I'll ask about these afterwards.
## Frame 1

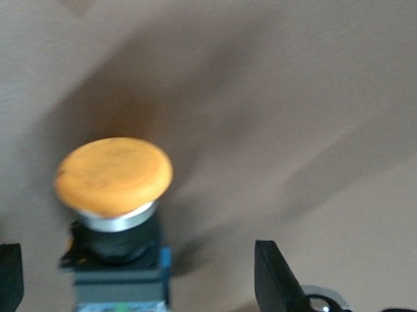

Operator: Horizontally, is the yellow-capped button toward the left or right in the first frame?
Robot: left
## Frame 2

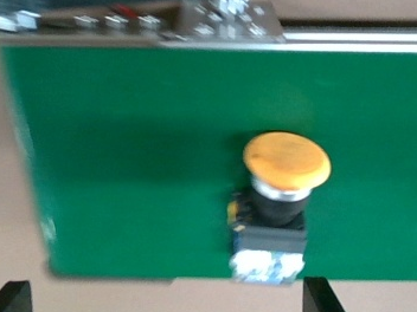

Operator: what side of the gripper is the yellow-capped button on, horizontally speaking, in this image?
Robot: right
